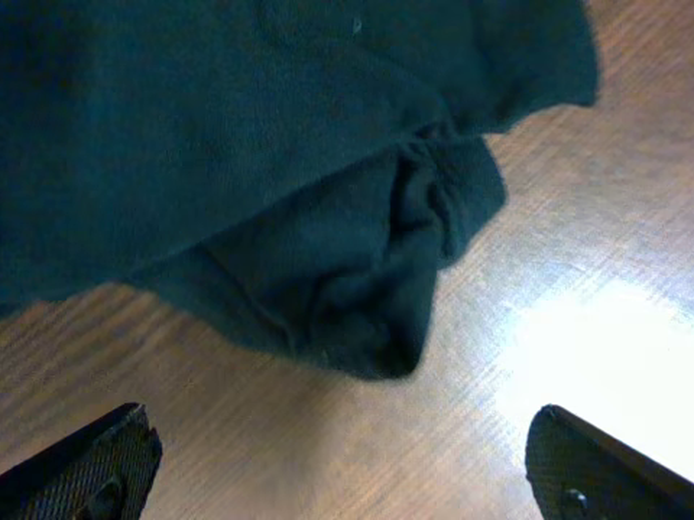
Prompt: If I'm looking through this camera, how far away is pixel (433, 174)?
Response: 14.1cm

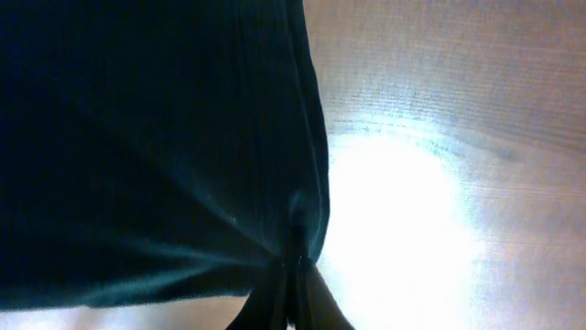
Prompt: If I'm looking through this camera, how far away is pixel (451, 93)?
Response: 17.8cm

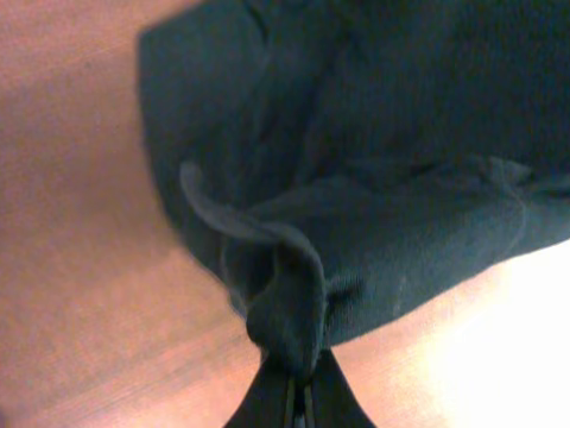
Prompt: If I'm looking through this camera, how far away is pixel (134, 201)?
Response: 32.1cm

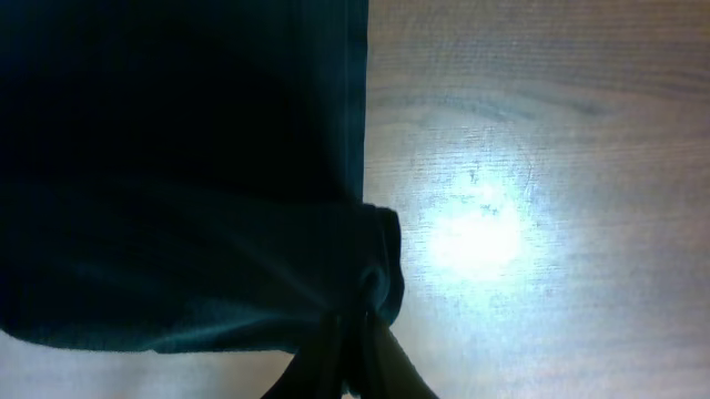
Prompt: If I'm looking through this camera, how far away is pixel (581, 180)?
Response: 21.8cm

